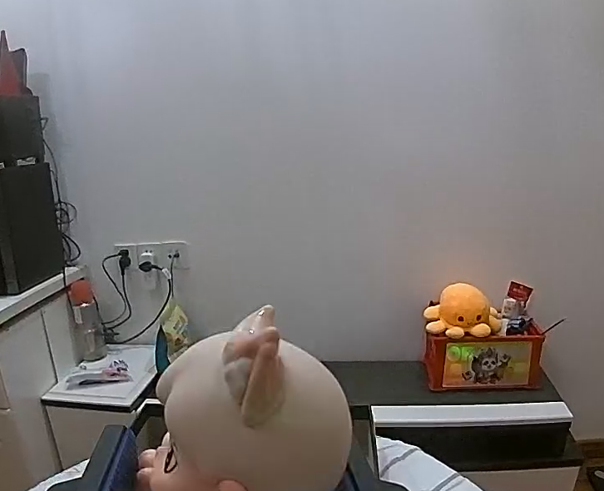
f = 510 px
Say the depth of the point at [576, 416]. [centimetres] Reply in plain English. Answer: The depth of the point at [576, 416] is 152.4cm.
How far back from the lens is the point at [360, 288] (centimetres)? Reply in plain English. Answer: Seen from the camera, the point at [360, 288] lies at a depth of 152.4cm.
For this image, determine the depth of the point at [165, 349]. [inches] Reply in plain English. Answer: The depth of the point at [165, 349] is 55.5in.
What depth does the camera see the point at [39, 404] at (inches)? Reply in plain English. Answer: From where the picture was taken, the point at [39, 404] is about 49.9in away.
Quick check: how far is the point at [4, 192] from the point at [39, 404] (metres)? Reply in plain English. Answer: The actual distance between the point at [4, 192] and the point at [39, 404] is close to 0.618m.
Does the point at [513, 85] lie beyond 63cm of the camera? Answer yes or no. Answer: Yes
